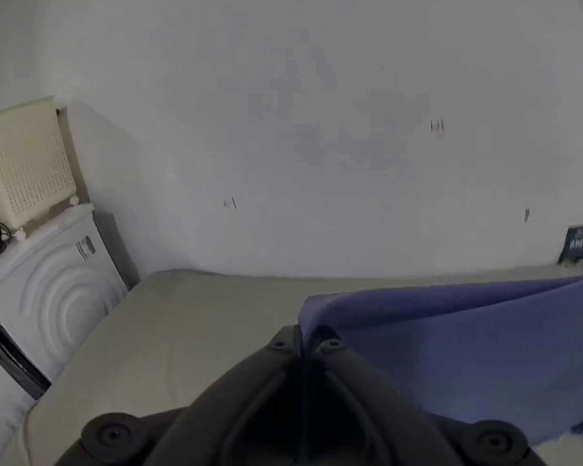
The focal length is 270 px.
Query: Find the distance between the point at [426, 46] and the camera. In inches, please. No need to be exact.
Result: 20 inches, roughly.
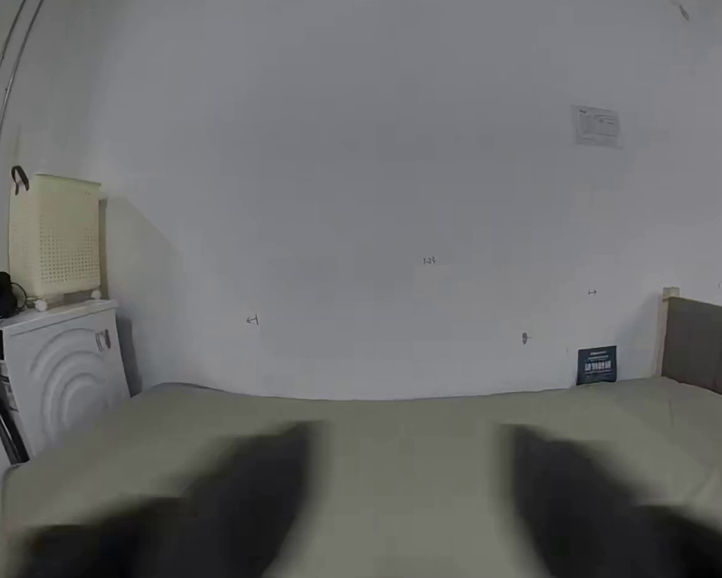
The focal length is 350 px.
Query: Find the distance between the point at [402, 321] and the camera. In inches, please. No need to be exact.
Result: 46 inches, roughly.
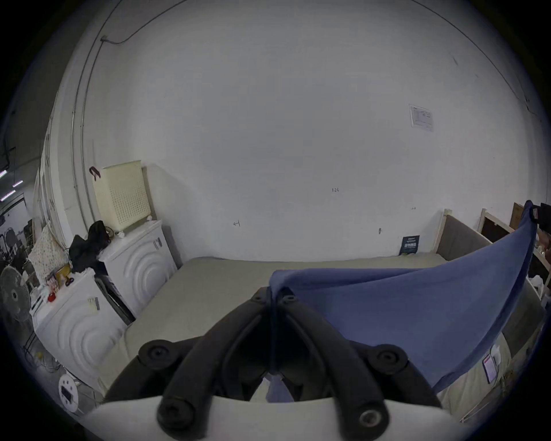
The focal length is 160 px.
Query: Find the distance between the point at [151, 270] and the camera. In inches, please. No need to be exact.
Result: 35 inches, roughly.
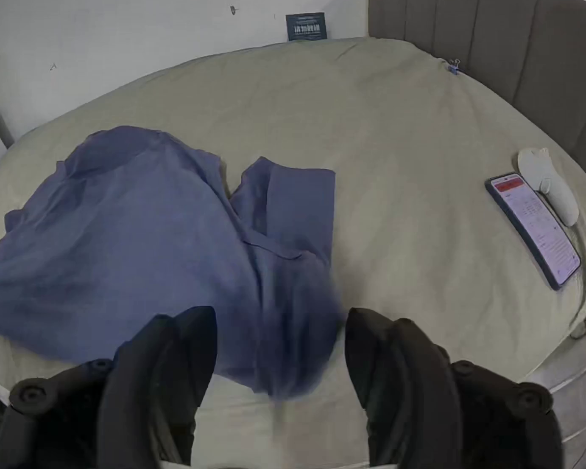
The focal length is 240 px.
Query: Find the distance between the point at [256, 77] and the camera. In inches, please. No need to be exact.
Result: 18 inches, roughly.
